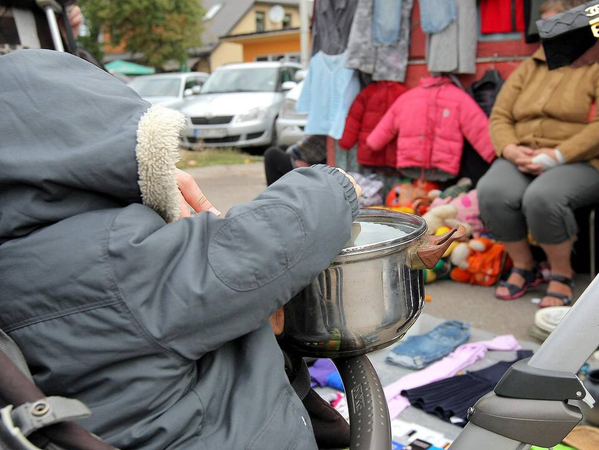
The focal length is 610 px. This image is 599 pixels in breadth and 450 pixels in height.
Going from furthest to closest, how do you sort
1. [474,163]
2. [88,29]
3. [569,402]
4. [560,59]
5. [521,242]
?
1. [88,29]
2. [474,163]
3. [521,242]
4. [560,59]
5. [569,402]

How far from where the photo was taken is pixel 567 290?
140 inches

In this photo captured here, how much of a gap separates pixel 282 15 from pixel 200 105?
20252 millimetres

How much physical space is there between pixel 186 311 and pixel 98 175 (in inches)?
10.5

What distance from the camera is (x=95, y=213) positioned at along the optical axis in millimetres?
1022

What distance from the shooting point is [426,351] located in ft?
9.88

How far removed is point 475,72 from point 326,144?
168 cm

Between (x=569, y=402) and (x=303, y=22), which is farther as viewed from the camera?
(x=303, y=22)

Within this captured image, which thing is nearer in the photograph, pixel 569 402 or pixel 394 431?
pixel 569 402

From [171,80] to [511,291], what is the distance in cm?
997

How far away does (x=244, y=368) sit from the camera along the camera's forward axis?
3.61 feet

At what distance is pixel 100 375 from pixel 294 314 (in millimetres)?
417

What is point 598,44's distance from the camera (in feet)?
7.42

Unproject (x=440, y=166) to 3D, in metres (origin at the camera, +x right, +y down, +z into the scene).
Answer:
(1.07, -0.45, 4.66)

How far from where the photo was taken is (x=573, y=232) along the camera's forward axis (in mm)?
3487

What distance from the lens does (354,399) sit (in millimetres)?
1298

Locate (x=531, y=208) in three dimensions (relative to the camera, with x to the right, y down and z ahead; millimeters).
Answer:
(1312, -94, 3459)

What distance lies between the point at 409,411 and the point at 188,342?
1.78 meters

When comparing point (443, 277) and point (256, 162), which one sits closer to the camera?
point (443, 277)

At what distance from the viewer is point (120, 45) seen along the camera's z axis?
94.9 ft

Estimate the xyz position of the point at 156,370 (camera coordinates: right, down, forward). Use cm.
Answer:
(-23, 24, 99)

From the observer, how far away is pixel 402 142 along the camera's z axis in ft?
15.9

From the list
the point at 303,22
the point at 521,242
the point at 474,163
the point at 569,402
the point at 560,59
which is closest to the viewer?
the point at 569,402
